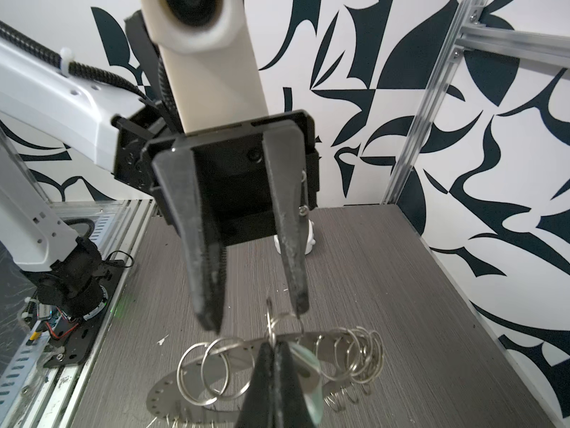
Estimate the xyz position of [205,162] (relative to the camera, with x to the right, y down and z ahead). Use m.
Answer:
(-0.043, -0.025, 0.126)

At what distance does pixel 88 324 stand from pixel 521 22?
0.91 meters

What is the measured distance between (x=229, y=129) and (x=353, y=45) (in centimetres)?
53.1

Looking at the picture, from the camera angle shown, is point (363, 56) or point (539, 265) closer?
point (539, 265)

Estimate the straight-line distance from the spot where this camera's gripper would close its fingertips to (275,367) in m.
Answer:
0.02

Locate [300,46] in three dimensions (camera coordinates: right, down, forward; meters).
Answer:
(0.032, -0.336, 0.520)

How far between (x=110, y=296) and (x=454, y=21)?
88.9 cm

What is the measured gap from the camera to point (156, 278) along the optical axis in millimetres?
502

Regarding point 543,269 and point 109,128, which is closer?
point 109,128

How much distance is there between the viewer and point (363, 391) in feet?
1.18

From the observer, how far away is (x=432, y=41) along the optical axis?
55.4cm

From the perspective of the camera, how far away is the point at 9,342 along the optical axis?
382 millimetres

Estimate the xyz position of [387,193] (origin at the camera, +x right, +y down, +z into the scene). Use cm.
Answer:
(32.8, -6.0, 78.7)

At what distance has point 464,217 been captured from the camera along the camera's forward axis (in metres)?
0.56

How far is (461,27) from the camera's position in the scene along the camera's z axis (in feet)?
1.71

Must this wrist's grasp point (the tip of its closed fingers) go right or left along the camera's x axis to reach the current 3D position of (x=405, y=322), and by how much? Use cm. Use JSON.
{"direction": "right", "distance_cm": 23.8}

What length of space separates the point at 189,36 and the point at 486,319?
0.67m

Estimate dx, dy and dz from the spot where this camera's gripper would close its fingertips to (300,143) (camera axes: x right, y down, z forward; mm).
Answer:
(13, -84, 28)

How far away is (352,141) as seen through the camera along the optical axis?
678 millimetres

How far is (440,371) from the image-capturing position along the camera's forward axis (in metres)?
0.41

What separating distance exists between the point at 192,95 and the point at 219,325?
10.6 centimetres

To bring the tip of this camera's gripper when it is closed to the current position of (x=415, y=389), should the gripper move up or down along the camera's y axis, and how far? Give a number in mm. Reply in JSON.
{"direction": "down", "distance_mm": 213}

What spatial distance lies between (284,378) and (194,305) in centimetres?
3.6

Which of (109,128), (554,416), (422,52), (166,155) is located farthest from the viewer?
(422,52)

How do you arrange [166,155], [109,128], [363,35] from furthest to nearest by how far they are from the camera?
[363,35]
[109,128]
[166,155]

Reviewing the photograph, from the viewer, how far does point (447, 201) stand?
1.978 feet

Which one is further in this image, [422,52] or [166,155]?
[422,52]
